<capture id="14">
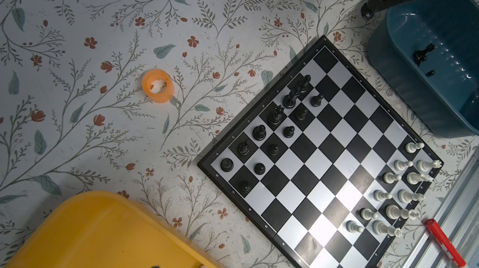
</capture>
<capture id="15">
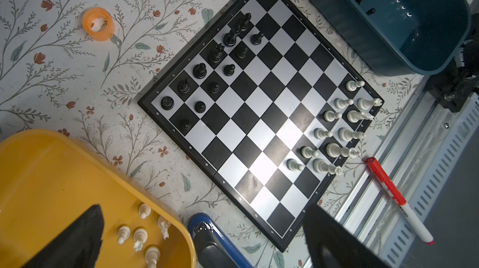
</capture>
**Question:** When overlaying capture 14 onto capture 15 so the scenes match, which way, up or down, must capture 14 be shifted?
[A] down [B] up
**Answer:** B

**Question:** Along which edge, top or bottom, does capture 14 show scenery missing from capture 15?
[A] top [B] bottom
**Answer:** A

